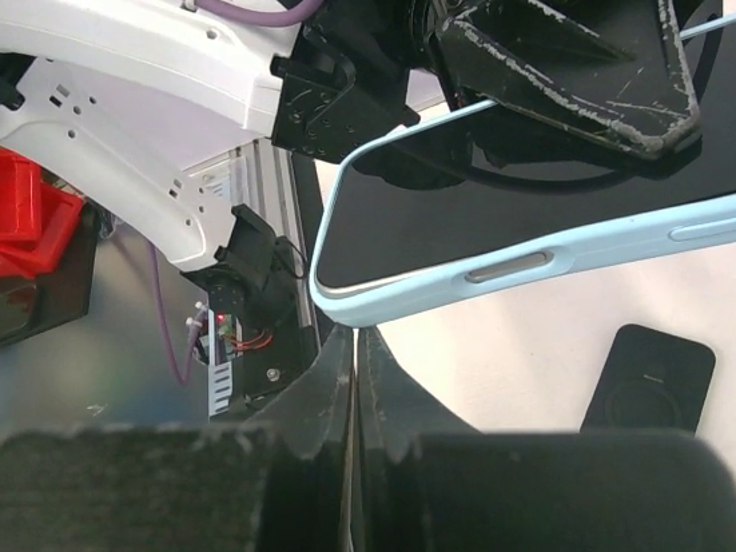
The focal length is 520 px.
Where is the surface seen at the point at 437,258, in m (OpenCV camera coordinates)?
(0.015, -0.004, 0.116)

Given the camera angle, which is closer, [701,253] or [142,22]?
[142,22]

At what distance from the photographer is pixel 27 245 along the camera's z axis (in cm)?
69.4

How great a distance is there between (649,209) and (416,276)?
0.157 ft

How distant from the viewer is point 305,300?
0.593 m

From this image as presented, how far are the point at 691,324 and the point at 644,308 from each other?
0.124 feet

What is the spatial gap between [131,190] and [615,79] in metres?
0.351

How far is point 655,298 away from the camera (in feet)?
1.533

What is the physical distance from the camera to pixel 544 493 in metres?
0.032

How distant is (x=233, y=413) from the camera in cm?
53.3

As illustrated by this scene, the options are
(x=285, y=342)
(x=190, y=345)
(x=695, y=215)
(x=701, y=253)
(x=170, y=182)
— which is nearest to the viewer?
(x=695, y=215)

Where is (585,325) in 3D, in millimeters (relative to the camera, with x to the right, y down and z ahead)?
(198, 45, 475)

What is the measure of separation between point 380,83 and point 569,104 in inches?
6.32

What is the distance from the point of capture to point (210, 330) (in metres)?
0.612

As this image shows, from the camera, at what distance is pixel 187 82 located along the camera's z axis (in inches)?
10.73

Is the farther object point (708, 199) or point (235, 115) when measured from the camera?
point (235, 115)

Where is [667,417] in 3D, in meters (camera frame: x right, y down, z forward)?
(0.233, 0.110, 0.406)

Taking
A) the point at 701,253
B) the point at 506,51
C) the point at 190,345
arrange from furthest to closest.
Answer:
the point at 190,345 → the point at 701,253 → the point at 506,51

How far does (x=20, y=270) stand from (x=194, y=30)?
24.86 inches

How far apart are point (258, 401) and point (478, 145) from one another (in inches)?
17.57

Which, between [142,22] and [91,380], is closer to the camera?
[142,22]

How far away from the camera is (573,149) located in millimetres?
125

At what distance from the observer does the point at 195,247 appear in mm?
434
